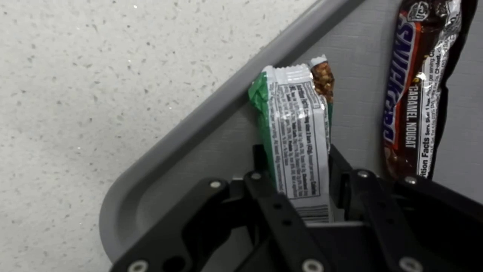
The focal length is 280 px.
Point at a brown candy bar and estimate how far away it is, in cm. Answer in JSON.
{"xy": [409, 95], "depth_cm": 16.9}
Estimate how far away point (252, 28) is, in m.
0.174
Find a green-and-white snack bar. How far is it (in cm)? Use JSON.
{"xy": [298, 113], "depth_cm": 14.3}
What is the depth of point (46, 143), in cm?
18.4
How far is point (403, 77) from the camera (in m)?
0.169
